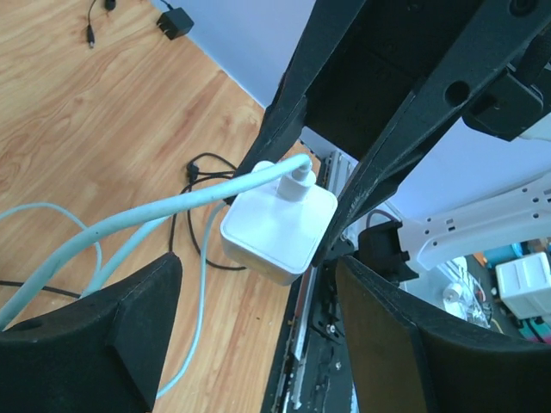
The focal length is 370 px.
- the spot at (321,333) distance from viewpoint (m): 0.543
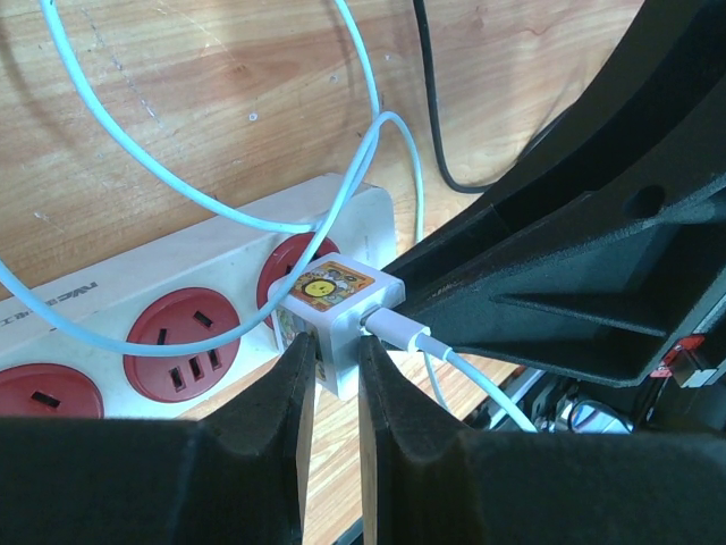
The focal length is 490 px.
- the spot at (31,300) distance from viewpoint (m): 0.108
